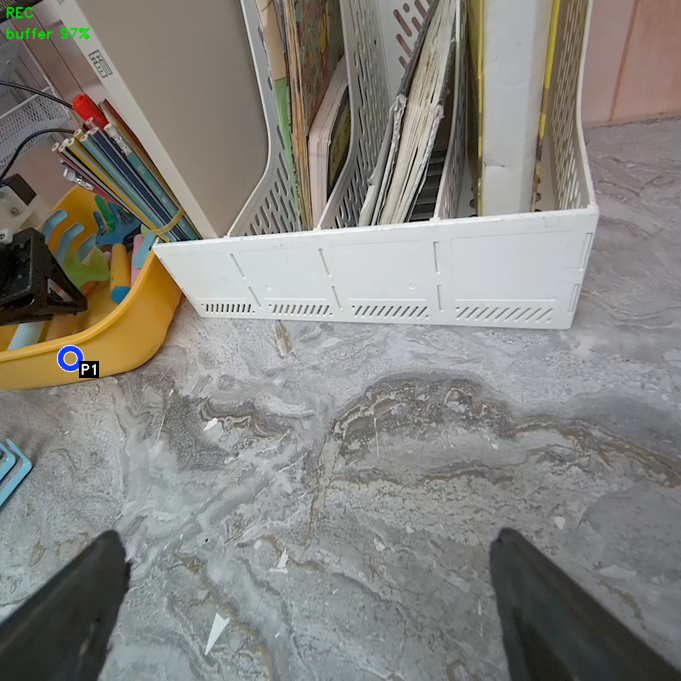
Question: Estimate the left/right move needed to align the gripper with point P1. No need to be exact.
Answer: Left: 23 centimetres.

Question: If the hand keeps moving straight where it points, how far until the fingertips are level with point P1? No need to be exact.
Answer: 25 centimetres.

